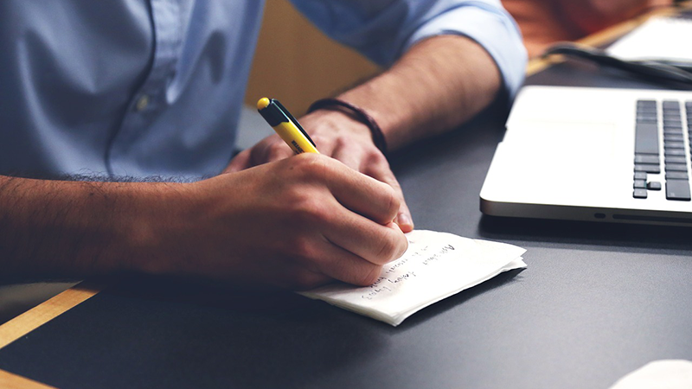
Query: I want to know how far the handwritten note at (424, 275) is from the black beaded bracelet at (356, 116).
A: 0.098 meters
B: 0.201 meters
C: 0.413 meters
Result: B
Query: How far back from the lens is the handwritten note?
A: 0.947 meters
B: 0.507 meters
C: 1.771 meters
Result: B
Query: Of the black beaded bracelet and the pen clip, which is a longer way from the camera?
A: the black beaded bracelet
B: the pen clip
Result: A
